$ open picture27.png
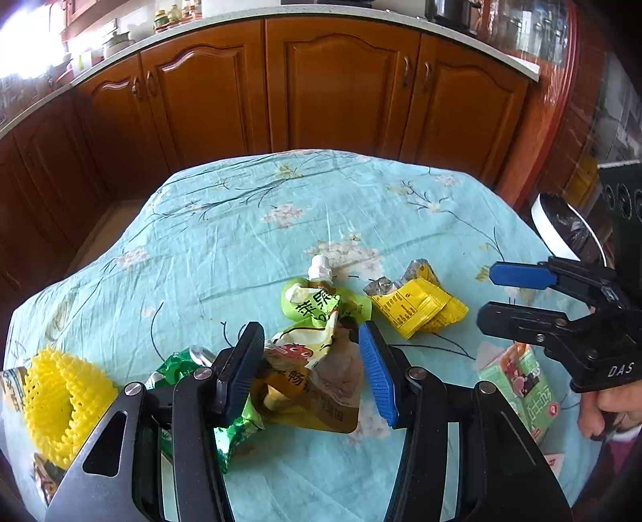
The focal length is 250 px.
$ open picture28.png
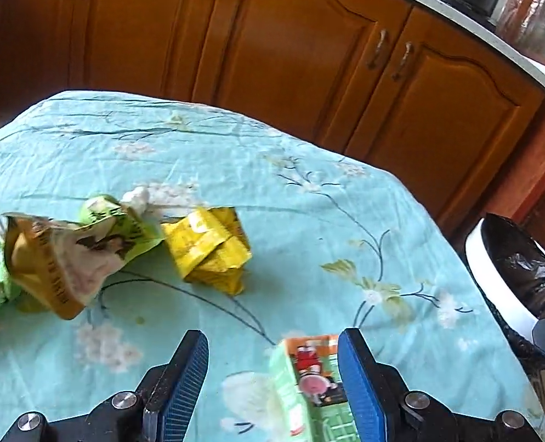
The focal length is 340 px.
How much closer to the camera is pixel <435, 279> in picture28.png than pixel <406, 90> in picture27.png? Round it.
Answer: 0.28m
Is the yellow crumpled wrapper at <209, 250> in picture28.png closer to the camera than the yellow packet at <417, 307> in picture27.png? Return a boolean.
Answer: false
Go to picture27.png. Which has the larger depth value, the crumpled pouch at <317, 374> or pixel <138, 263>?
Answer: pixel <138, 263>
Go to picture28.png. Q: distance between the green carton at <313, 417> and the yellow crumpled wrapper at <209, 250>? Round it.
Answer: roughly 0.11m
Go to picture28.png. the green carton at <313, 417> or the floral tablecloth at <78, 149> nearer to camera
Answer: the green carton
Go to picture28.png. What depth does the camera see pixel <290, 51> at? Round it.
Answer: roughly 0.78m
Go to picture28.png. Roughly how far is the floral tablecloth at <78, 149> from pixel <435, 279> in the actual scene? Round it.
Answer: roughly 0.38m
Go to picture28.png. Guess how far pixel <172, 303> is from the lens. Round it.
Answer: roughly 0.21m
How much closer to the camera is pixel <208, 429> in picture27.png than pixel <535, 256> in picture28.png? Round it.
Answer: 0.35m
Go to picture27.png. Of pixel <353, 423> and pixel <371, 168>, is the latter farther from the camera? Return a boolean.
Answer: true
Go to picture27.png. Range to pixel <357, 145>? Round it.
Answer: roughly 0.77m
